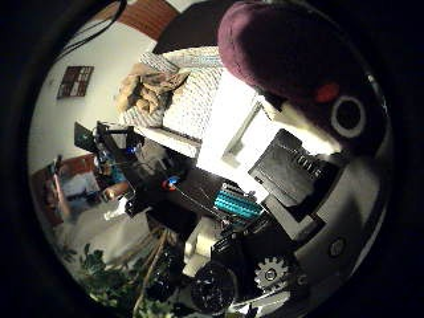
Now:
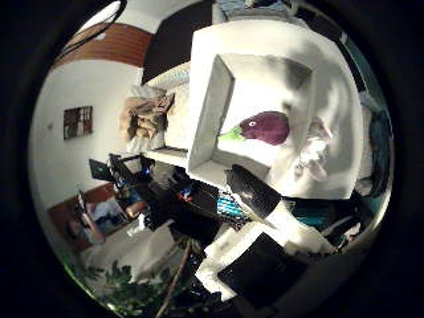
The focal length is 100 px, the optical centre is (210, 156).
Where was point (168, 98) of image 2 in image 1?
[181, 77]
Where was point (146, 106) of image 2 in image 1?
[155, 77]
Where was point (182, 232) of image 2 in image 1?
[160, 221]
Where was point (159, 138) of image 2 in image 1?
[159, 116]
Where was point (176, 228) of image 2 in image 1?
[154, 216]
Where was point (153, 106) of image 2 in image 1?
[162, 79]
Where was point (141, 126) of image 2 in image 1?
[143, 97]
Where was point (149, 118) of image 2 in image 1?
[154, 90]
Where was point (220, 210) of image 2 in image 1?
[217, 205]
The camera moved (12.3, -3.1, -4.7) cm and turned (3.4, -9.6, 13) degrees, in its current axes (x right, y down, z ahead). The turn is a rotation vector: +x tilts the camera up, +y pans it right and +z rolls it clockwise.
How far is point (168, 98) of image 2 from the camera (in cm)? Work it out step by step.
In image 1: (181, 77)
Lens distortion: too large to triangulate
Depth by eye ≈ 78.3 cm
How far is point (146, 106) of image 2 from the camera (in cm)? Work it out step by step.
In image 1: (155, 77)
Lens distortion: too large to triangulate
Depth by eye ≈ 72.7 cm
